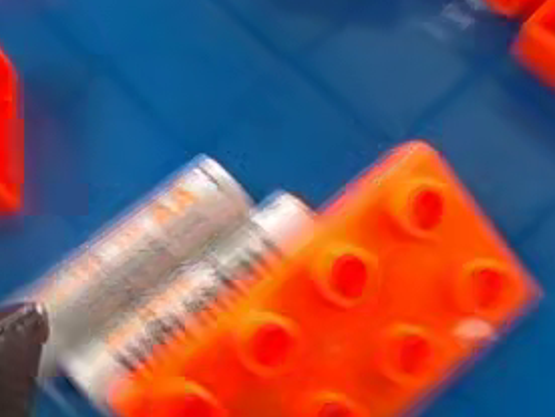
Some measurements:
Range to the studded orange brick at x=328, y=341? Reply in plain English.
Close to 11.8 cm.
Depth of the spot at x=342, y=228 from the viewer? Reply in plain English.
Maybe 12.3 cm.
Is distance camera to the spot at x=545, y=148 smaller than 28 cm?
yes
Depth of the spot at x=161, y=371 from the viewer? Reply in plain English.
11.6 cm or so.
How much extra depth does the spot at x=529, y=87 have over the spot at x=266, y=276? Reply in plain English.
Approximately 3.2 cm.
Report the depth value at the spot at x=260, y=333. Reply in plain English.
Maybe 11.7 cm.
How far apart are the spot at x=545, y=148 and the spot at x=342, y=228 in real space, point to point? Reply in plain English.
approx 4.7 cm
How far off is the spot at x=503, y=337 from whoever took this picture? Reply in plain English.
The depth is 13.3 cm.
